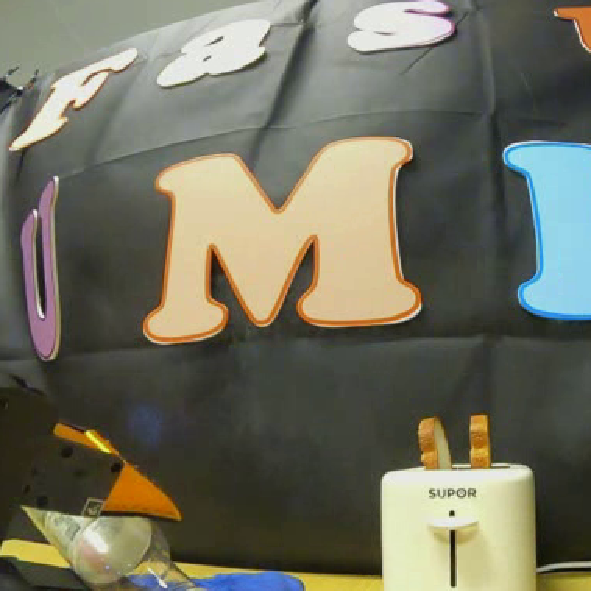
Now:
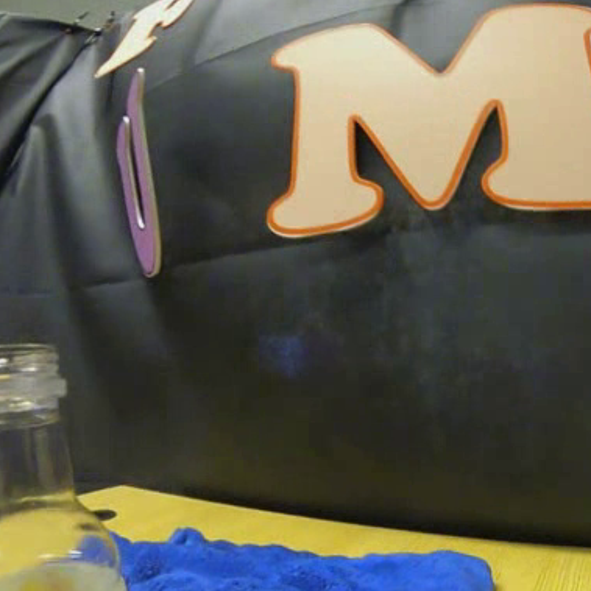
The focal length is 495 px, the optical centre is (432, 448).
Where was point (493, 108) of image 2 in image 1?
[311, 242]
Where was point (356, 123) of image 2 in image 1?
[212, 251]
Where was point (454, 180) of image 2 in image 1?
[278, 303]
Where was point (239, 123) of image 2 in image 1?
[125, 230]
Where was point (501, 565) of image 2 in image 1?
[315, 583]
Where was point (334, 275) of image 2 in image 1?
[190, 372]
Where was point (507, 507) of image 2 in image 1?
[319, 545]
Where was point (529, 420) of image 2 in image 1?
[328, 479]
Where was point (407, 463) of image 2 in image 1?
[244, 514]
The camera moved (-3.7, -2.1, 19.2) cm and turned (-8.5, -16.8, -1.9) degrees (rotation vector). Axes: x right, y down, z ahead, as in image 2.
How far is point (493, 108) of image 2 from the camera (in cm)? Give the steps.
Same point in image 1: (311, 242)
Lens distortion: too large to triangulate
Depth ≈ 38.5 cm
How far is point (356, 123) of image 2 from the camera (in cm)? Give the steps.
Same point in image 1: (212, 251)
Lens distortion: too large to triangulate
Depth ≈ 42.7 cm
